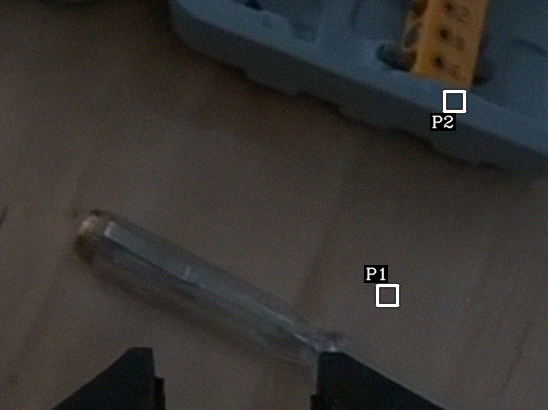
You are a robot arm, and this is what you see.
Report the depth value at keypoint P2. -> 0.158m
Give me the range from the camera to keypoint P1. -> 0.165m
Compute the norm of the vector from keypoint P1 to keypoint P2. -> 0.049m
